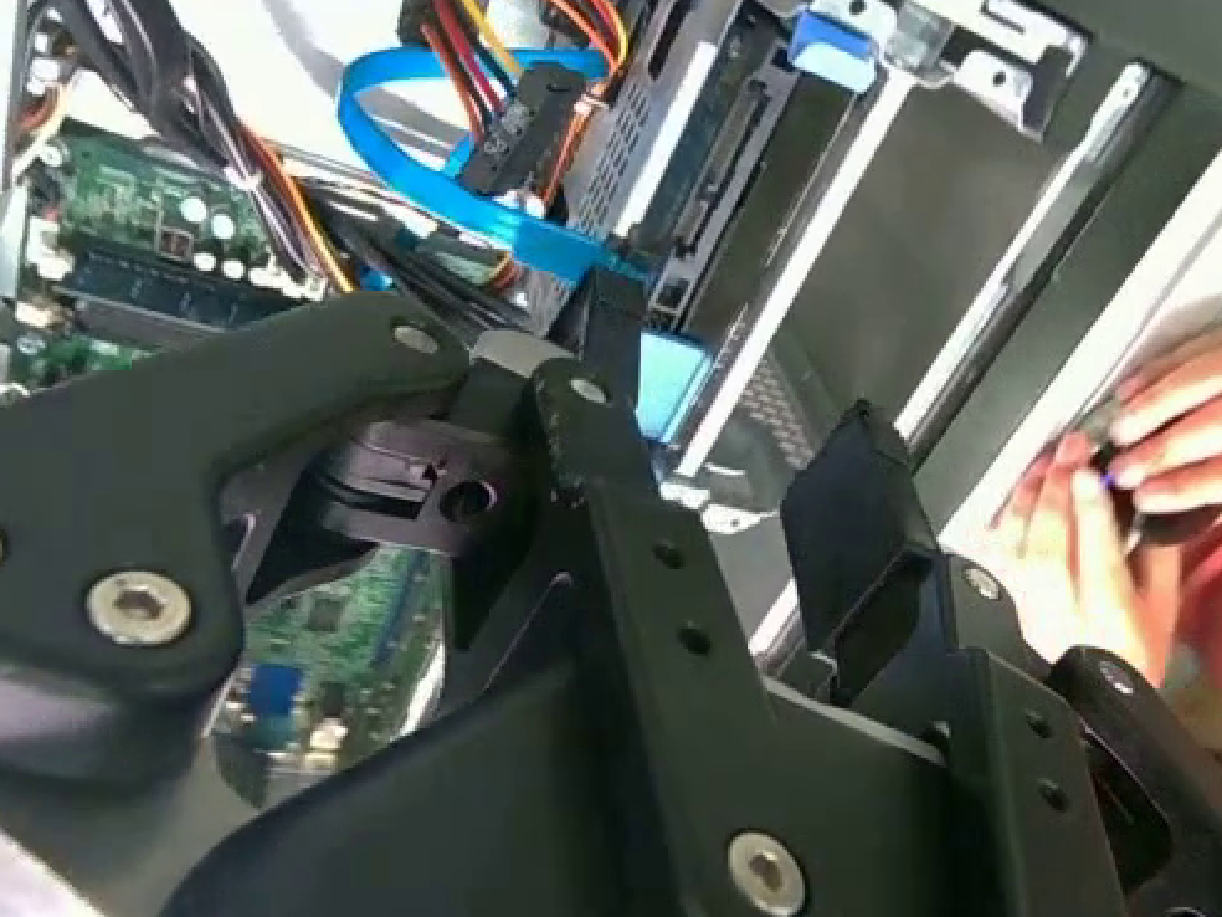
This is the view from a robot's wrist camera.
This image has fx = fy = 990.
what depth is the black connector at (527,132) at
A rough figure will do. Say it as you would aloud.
Sixteen centimetres.
